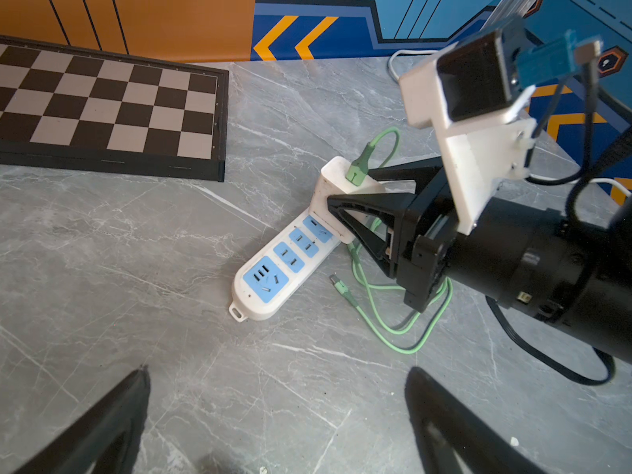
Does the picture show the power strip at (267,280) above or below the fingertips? Above
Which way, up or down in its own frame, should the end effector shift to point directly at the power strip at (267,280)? Down
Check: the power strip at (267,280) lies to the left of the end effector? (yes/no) Yes
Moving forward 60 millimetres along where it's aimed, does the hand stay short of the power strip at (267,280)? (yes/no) Yes
